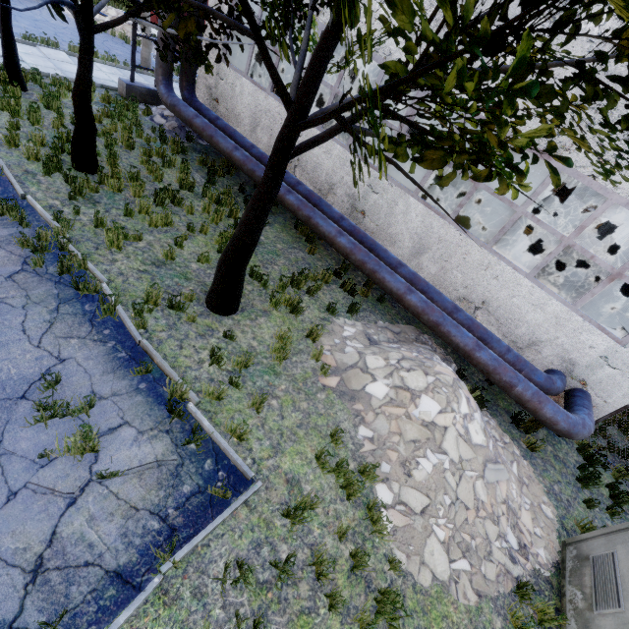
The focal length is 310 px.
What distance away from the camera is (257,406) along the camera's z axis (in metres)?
5.41

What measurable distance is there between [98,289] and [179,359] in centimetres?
202

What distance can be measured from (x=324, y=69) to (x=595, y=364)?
9.41 meters

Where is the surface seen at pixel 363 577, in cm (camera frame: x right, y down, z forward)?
(68, 369, 441)

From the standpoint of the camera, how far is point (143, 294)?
627 cm

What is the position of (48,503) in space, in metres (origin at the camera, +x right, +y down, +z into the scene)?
(-3.06, 2.18, 3.62)

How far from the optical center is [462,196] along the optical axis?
435 inches

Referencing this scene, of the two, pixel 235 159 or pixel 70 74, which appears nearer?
pixel 235 159

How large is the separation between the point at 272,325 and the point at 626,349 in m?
8.67

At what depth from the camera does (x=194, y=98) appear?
39.9 feet

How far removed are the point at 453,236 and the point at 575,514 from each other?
729cm

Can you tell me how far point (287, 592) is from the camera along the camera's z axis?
156 inches

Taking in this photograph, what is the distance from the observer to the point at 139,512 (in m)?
3.90

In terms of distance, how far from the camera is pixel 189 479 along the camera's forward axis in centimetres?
437

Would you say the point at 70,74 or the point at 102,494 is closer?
the point at 102,494

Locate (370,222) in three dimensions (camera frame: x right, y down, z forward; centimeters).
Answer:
(187, -310, 1062)

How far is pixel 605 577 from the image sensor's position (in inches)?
200

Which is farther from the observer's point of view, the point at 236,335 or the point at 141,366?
the point at 236,335

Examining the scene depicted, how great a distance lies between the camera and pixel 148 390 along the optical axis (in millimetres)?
4984

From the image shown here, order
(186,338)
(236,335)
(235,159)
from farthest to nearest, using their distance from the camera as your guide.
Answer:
(235,159)
(236,335)
(186,338)

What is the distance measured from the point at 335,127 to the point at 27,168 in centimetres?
760

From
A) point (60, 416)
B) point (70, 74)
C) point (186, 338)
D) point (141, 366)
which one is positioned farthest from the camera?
point (70, 74)

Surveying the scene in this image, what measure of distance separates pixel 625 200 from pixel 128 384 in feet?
34.9
